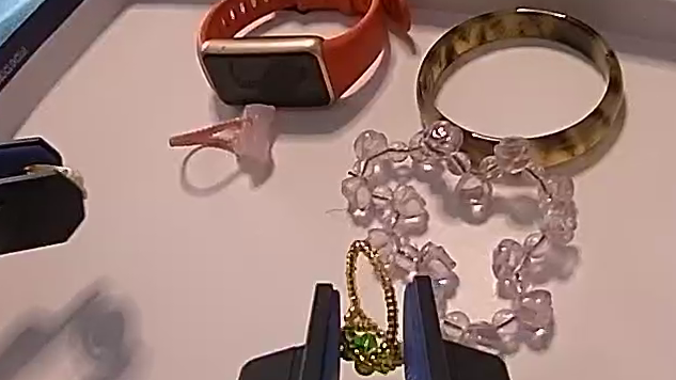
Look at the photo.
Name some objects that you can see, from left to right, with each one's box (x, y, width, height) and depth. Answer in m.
1. clear bead bracelet: [340, 121, 238, 234]; 0.182 m
2. brown bangle: [416, 7, 209, 162]; 0.208 m

